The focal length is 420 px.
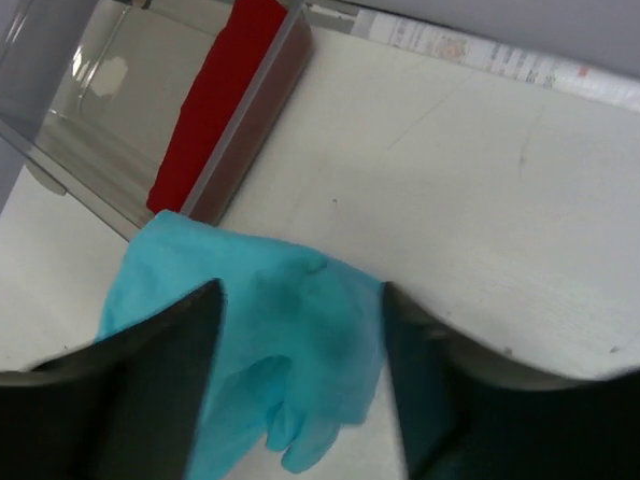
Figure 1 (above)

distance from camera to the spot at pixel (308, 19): 48.6 cm.
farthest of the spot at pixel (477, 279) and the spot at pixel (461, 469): The spot at pixel (477, 279).
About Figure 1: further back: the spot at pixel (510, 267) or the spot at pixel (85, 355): The spot at pixel (510, 267).
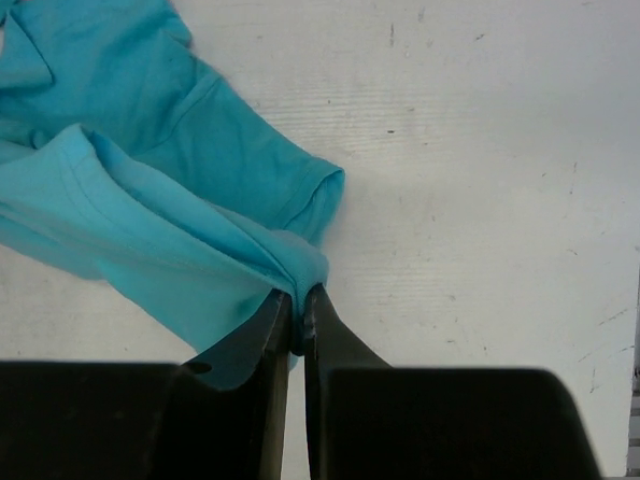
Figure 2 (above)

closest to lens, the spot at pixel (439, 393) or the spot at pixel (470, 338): The spot at pixel (439, 393).
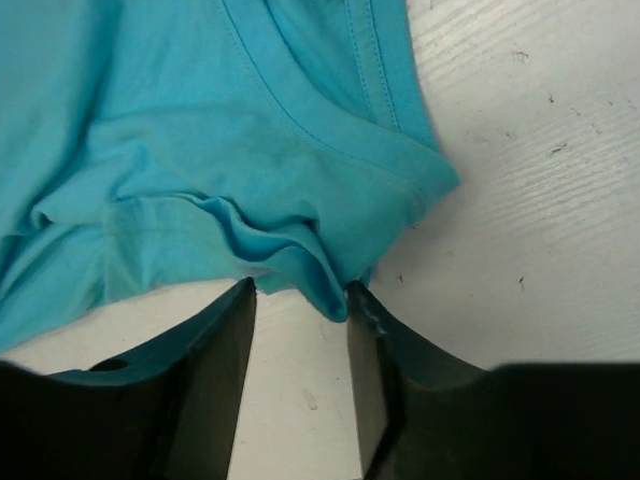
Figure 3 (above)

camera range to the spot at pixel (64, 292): 27.6 cm.
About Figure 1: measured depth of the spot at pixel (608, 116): 34.8 cm.
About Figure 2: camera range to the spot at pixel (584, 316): 33.7 cm.
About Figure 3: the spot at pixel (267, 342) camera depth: 23.7 cm.
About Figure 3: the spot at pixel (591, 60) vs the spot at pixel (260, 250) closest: The spot at pixel (591, 60).
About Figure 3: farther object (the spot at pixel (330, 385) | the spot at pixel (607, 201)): The spot at pixel (330, 385).
